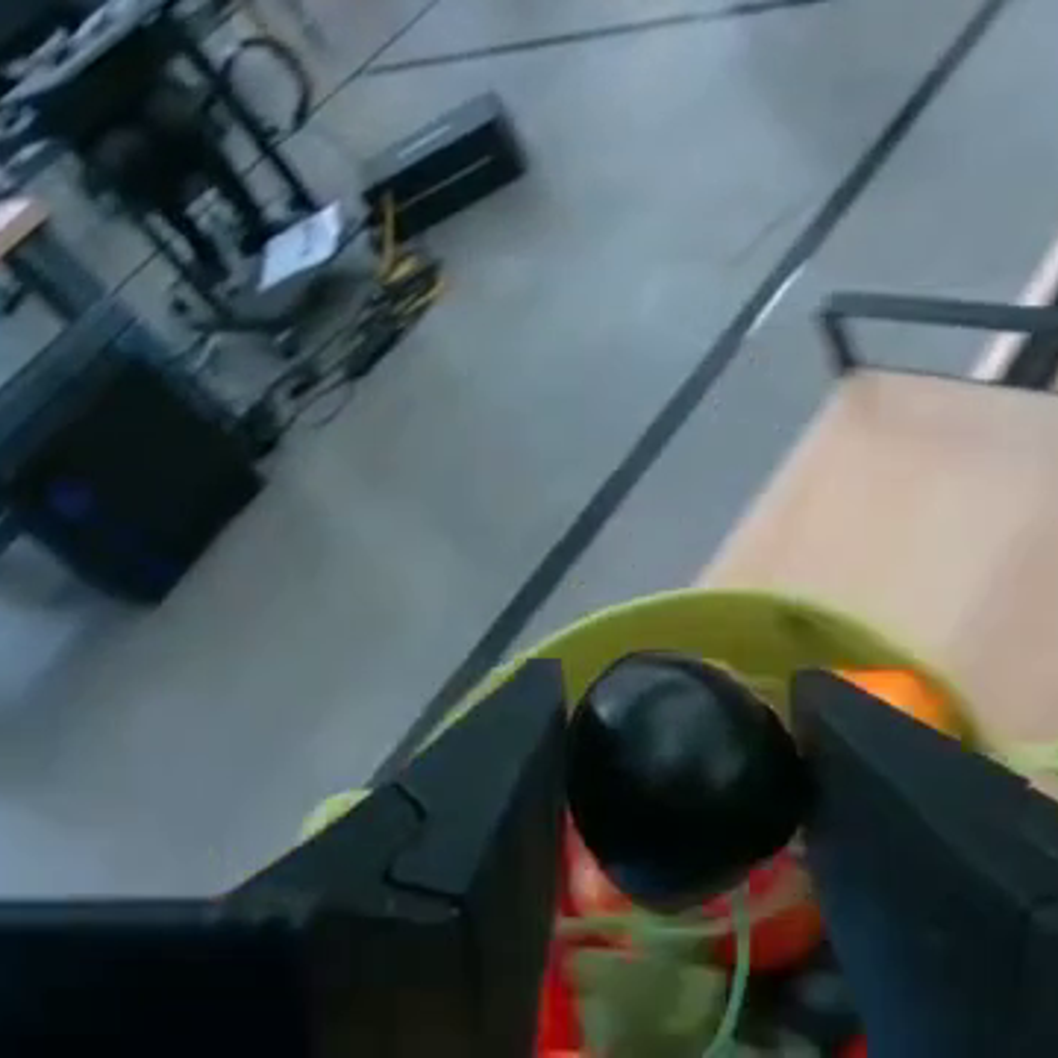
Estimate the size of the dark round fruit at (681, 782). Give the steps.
Real size: about 2.4 cm
Endpoints: (605, 675), (745, 871)
Size in pixels = sqrt((745 - 605)^2 + (871 - 675)^2) = 241 px
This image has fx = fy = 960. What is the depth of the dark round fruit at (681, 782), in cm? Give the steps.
Depth = focal length * real size / size in pixels = 960 * 2.4 / 241 = 9.6 cm
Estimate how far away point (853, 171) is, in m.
2.313
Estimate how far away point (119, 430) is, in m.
2.323
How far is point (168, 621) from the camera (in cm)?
242.4
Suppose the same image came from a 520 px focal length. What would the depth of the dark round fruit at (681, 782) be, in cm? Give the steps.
Depth = focal length * real size / size in pixels = 520 * 2.4 / 241 = 5.2 cm
